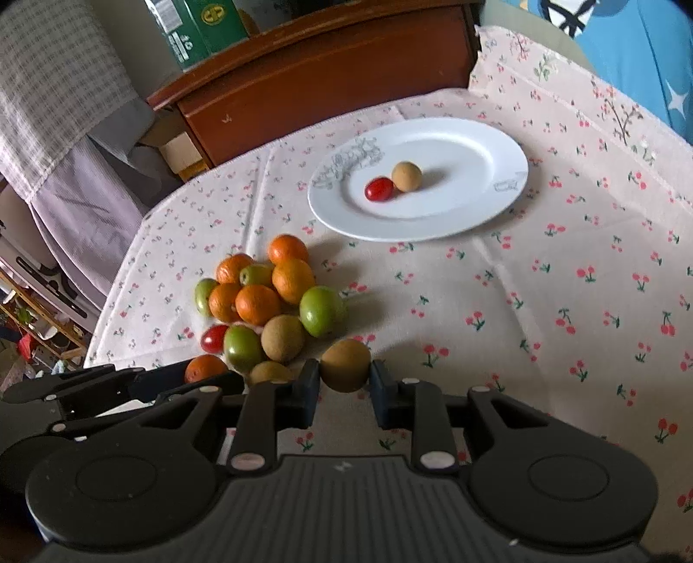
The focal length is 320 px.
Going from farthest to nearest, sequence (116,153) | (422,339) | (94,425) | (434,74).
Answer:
(116,153)
(434,74)
(422,339)
(94,425)

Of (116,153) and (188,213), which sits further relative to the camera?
(116,153)

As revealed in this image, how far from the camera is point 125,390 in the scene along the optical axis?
0.524ft

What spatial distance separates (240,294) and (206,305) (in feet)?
0.153

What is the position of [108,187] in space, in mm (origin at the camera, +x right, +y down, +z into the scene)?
(-472, -209, 503)

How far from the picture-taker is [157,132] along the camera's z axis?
591 mm

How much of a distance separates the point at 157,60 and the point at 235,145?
527 mm

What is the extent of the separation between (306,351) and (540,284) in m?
0.156

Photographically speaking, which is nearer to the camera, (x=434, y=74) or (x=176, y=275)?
(x=176, y=275)

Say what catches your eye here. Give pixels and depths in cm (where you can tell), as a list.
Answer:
- round brown fruit [345, 365]: 13.6 cm
- green carton [203, 26]

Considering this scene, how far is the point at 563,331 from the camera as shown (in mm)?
152

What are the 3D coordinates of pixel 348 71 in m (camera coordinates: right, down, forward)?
(0.010, -0.301, 0.368)

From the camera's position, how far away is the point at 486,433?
0.218 ft

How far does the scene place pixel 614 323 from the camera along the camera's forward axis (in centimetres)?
13.9

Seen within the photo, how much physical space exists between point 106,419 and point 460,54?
53.1 cm

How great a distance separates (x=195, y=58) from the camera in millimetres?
323

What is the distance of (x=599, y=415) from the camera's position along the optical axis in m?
0.115

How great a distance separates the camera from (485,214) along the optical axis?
210mm
